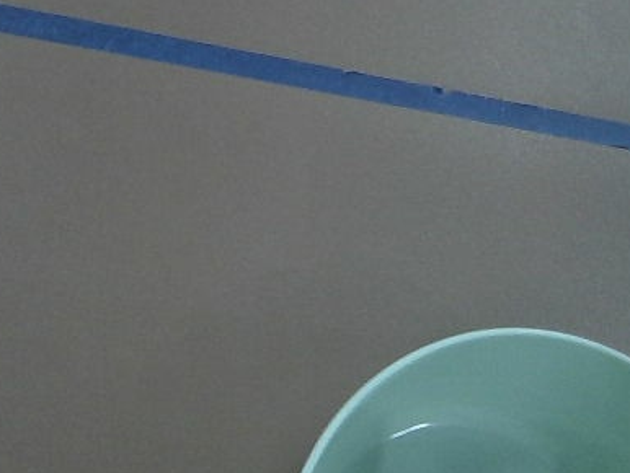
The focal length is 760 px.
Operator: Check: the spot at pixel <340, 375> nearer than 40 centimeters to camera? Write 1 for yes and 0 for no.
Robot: 1
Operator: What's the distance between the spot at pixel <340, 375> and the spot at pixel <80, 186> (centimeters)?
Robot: 9.0 centimeters
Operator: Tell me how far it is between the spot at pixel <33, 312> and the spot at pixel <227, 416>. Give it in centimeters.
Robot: 5.8 centimeters
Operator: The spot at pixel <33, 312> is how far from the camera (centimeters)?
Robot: 19.6 centimeters
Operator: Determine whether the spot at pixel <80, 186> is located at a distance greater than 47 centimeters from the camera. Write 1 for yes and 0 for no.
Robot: 0
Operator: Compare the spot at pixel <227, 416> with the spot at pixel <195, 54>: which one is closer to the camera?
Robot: The spot at pixel <227, 416>
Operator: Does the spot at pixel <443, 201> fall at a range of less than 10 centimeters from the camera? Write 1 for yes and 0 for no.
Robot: 0
